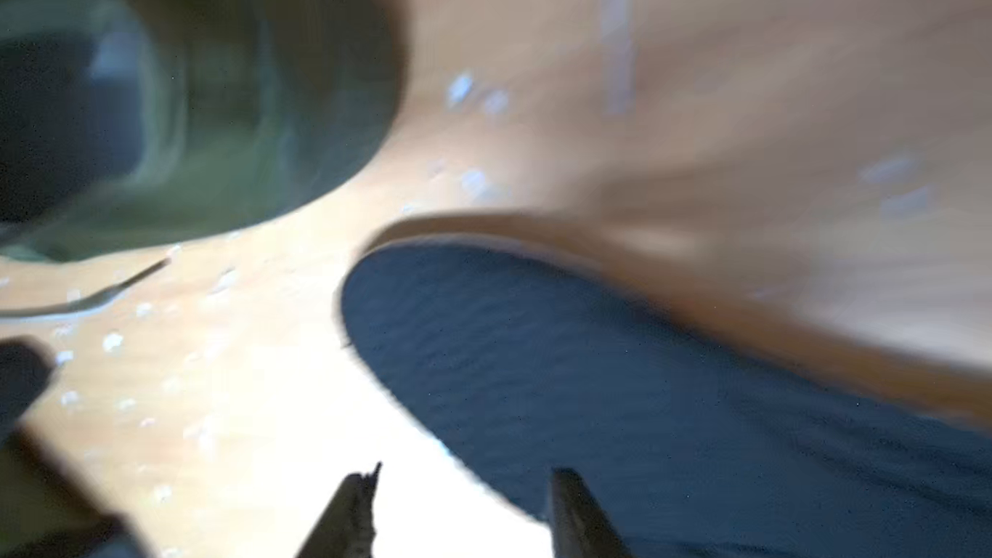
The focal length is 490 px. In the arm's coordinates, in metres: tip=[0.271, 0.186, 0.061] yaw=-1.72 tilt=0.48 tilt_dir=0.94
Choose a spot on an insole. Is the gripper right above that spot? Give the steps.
Insole: at (900, 537)
Going straight down, the gripper lands at: (522, 365)
Error right in the image ≈ 0.089 m
Error up in the image ≈ -0.020 m
Image right, in the arm's axes = (cos(yaw), sin(yaw)) = (cos(-1.72), sin(-1.72)) = (-0.149, -0.989)
Image up, in the arm's axes = (-sin(yaw), cos(yaw)) = (0.989, -0.149)
Move = error right * image right + error up * image up = 0.089 * (-0.149, -0.989) + (-0.020) * (0.989, -0.149) = (-0.033, -0.085) m
New position = tip + move = (0.271, 0.186) + (-0.033, -0.085) = (0.238, 0.101) m
Length of the move = sqrt((-0.033)^2 + (-0.085)^2) = 0.091 m
Lined up (within 0.02 m)? 0.091 >= 0.02, so no
